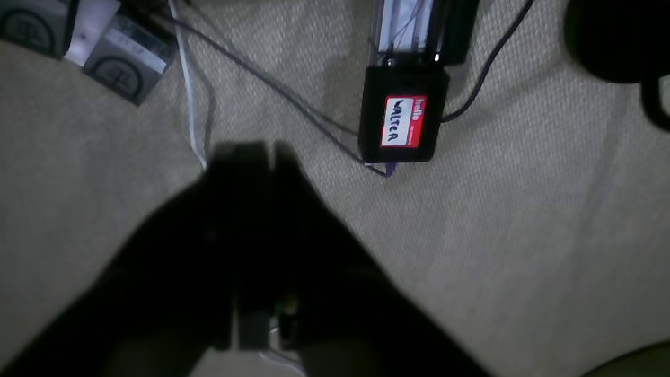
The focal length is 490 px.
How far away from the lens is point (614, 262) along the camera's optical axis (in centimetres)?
48.4

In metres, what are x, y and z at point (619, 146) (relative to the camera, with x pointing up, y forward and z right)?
(0.032, 0.418, 0.214)

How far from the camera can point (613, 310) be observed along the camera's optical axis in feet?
1.70

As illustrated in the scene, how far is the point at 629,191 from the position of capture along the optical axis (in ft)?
1.45

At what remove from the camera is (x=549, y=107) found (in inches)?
15.60

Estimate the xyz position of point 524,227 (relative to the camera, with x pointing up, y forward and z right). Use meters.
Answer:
(-0.034, 0.457, 0.160)

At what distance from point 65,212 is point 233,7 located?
219mm

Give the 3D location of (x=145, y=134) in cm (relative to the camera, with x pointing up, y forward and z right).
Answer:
(4.2, 35.4, -14.4)

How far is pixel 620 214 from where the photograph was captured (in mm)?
453

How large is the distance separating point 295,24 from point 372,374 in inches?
12.23

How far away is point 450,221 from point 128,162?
0.28 metres

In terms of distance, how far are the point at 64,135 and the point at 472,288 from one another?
39.3 centimetres

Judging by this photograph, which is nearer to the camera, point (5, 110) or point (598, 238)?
point (5, 110)

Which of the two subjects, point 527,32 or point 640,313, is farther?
point 640,313

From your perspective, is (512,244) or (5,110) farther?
(512,244)

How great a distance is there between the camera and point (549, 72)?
38.1 centimetres

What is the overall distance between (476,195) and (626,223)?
131 millimetres

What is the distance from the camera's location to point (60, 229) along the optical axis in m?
0.39

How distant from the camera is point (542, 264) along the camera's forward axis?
483mm

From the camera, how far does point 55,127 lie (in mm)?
342

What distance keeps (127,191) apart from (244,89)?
127 millimetres
